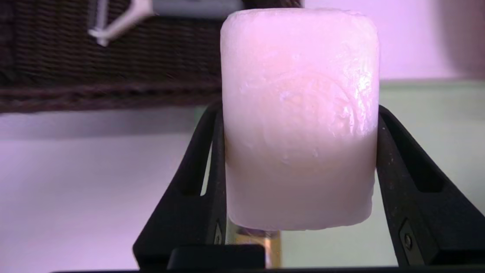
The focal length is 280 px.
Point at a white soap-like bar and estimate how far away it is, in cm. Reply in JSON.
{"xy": [299, 117], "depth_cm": 11.1}
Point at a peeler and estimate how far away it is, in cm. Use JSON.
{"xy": [143, 4], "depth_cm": 26.3}
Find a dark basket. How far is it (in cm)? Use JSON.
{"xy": [56, 60], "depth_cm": 27.0}
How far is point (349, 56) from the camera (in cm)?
11.0
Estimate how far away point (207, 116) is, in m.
0.120
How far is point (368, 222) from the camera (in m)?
0.273
